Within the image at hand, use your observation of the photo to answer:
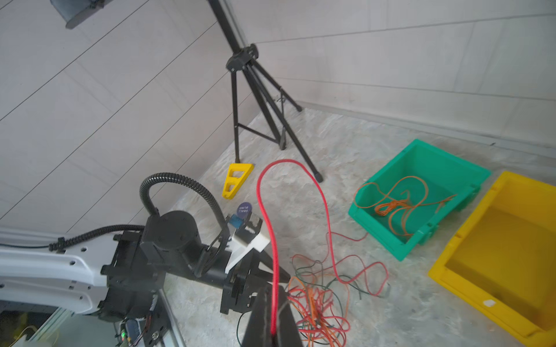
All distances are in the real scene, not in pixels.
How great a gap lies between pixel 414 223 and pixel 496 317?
0.503 ft

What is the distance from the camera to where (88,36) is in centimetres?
51.1

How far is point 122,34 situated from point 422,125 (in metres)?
0.84

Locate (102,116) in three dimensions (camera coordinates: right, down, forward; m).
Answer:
(-0.502, -0.190, 0.584)

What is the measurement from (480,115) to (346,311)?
1.482 ft

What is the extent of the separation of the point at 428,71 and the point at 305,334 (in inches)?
21.02

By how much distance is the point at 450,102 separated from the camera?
0.41 m

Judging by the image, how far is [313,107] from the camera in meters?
0.69

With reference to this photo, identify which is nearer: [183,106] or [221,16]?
[221,16]

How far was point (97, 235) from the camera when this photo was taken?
11.30 inches

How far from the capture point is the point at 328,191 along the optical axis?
19.56 inches

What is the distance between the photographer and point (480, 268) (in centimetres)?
30.8

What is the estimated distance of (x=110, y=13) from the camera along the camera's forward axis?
1.710ft

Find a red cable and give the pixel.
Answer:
[284, 162]

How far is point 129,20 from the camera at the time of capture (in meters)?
0.55

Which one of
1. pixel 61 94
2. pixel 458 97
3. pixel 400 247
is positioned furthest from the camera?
pixel 61 94

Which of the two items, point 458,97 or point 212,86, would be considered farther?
point 212,86

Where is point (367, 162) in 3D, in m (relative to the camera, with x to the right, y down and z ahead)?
(0.249, -0.049, 0.492)
